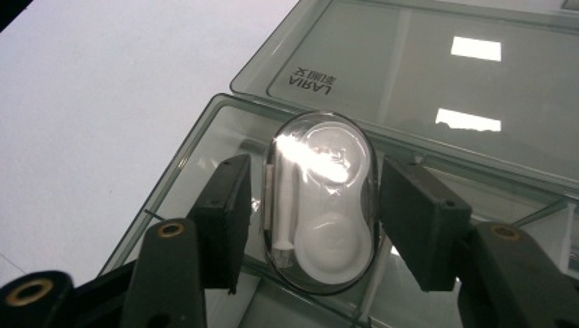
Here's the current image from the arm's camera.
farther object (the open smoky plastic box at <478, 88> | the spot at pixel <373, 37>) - the spot at pixel <373, 37>
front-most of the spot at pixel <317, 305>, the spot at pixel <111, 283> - the spot at pixel <111, 283>
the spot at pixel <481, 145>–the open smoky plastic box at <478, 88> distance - 37 mm
